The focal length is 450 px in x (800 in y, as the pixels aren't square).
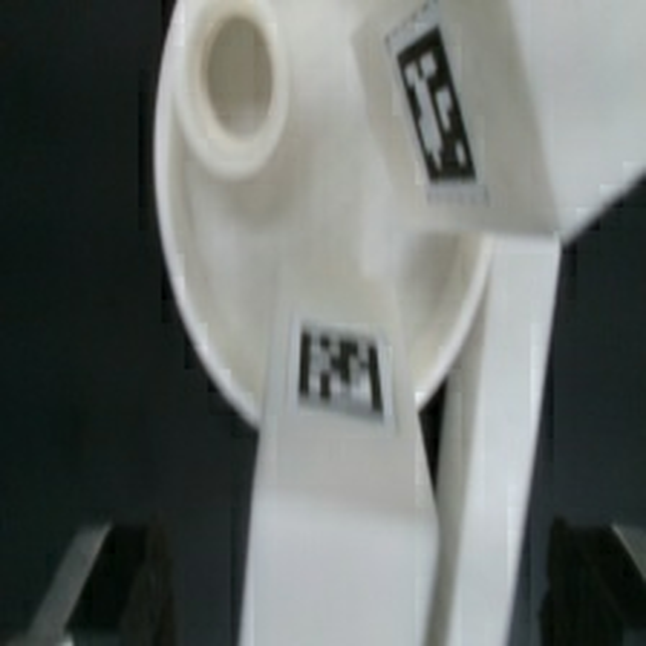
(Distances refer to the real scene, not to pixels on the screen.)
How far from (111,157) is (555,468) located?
18.3 centimetres

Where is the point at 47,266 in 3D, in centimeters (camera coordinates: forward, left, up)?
(16.6, 10.2, 1.0)

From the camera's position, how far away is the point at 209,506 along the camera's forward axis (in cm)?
18.3

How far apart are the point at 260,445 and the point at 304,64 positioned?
0.285 feet

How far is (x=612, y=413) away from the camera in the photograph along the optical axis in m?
0.18

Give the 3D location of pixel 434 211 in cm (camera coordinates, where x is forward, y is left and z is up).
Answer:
(11.8, -2.8, 1.5)

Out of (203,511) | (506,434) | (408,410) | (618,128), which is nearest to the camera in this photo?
(618,128)

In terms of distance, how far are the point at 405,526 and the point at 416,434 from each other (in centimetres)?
1.9

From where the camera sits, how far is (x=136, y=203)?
164 mm

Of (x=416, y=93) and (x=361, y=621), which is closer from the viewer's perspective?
(x=361, y=621)

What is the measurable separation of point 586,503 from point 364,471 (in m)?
0.14

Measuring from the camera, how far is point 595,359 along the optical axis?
0.18 metres

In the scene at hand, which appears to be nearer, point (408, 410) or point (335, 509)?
point (335, 509)

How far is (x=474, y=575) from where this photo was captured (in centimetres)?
15.7

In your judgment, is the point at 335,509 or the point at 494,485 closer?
the point at 335,509

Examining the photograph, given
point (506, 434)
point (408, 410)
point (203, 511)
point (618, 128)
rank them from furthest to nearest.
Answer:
point (203, 511) → point (506, 434) → point (408, 410) → point (618, 128)

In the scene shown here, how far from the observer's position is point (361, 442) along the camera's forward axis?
0.10m

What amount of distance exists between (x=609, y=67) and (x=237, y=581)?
0.16 meters

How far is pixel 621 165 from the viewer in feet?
0.25

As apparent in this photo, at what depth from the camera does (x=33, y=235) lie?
164 millimetres

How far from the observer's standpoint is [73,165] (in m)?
0.16

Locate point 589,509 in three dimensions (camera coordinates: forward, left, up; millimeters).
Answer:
(189, -108, -45)
